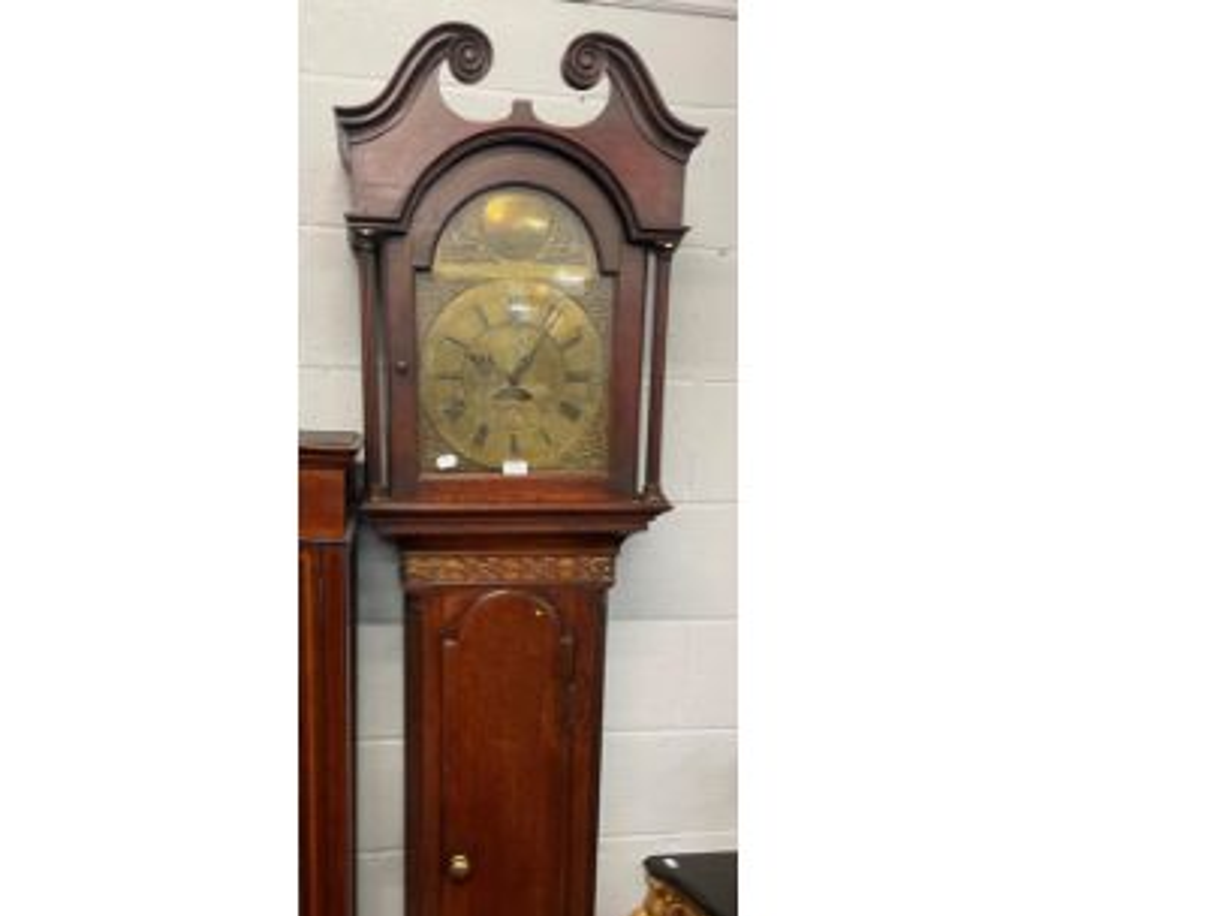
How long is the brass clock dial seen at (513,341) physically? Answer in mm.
Approximately 433 millimeters.
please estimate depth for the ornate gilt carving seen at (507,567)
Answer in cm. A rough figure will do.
264 centimeters or so.
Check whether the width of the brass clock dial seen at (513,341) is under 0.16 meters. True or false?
False.
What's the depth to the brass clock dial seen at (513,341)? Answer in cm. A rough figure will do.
The depth is 258 centimeters.
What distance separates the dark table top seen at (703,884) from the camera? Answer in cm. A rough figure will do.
The depth is 275 centimeters.
